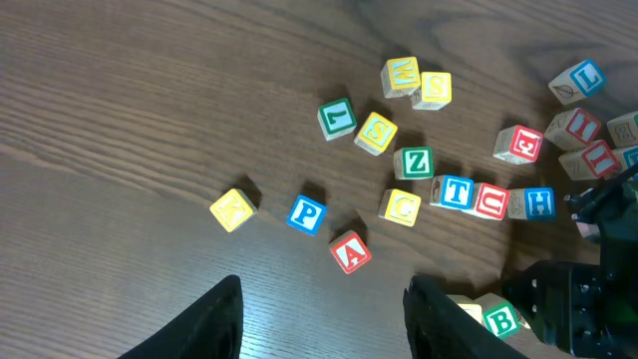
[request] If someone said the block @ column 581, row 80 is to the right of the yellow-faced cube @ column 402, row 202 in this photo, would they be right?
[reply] yes
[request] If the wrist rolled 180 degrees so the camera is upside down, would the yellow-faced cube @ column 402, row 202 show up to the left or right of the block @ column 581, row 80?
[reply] right
